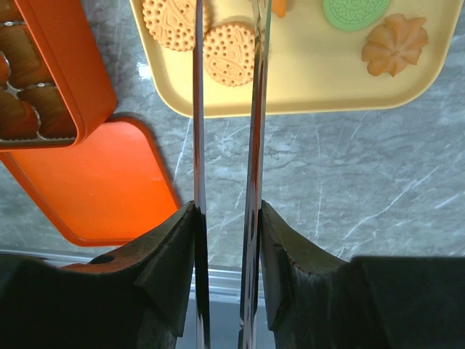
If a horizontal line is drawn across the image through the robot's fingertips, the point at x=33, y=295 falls below it.
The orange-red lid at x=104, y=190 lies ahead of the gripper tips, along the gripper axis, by 0.120 m.
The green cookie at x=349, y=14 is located 0.159 m from the end effector's fingertips.
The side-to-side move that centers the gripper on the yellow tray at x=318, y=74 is 0.069 m right.
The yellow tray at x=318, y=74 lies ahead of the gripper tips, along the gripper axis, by 0.127 m.
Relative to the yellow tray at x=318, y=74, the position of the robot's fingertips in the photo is lower.
